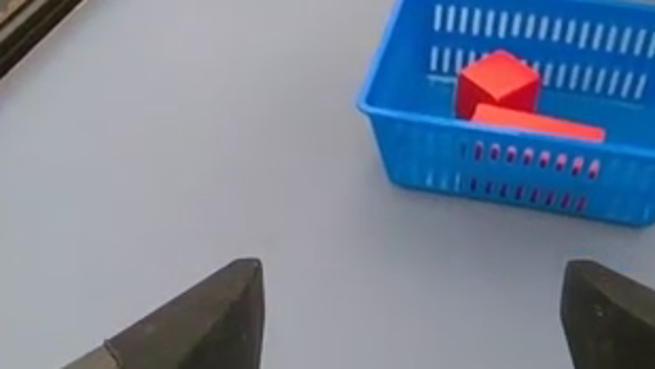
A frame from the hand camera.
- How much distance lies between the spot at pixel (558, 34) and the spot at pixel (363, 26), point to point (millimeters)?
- 130 mm
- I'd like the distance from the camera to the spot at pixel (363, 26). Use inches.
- 17.3 in
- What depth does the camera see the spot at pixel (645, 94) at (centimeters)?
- 36.2 cm
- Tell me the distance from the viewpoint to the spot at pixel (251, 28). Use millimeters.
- 445 mm
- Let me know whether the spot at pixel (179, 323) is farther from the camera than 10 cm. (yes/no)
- no
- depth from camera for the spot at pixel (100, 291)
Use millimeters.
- 313 mm
